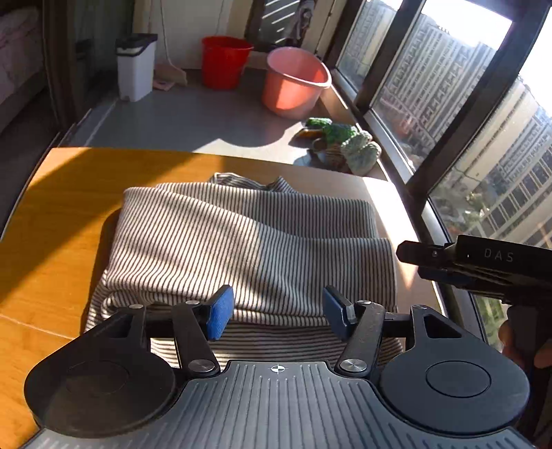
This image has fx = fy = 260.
<question>distance from camera to the white bin at x=136, y=65?</question>
<answer>986 millimetres</answer>
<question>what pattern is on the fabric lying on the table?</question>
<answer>Striped</answer>
<question>Looking at this photo, is the wooden table at x=58, y=221 farther from the camera than the red bucket at x=224, y=62? Write 1 for yes and 0 for no.</question>
<answer>0</answer>
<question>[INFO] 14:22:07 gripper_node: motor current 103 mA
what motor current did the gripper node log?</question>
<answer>103 mA</answer>
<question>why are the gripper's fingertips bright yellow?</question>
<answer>They aren't yellow, the fingertips are blue.</answer>
<question>Guess how far the pink basin at x=296, y=82 is from the lens.</question>
<answer>1186 millimetres</answer>
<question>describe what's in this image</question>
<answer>A gripper with black fingers and blue tips is over a folded striped garment on a wooden table, with buckets and a bin on the floor behind and tall buildings outside the windows.</answer>
<question>At what distance from the camera does the point at x=248, y=175 appear?</question>
<answer>319 millimetres</answer>
